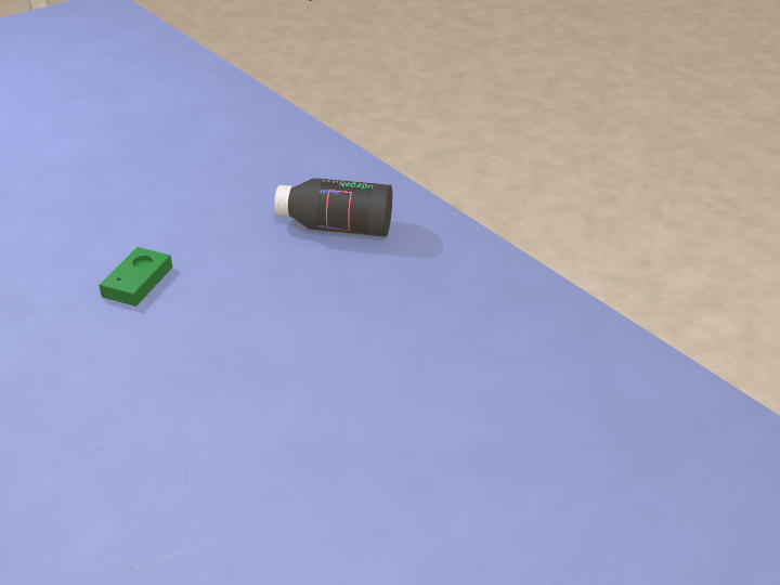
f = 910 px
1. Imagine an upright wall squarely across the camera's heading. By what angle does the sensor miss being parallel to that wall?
39 degrees.
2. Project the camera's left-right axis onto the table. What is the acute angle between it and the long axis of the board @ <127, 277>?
69 degrees.
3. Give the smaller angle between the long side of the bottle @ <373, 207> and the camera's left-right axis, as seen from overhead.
9 degrees.
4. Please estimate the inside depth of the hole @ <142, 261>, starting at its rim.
0.2 inches.
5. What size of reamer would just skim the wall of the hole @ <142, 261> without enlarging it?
0.7 inches.
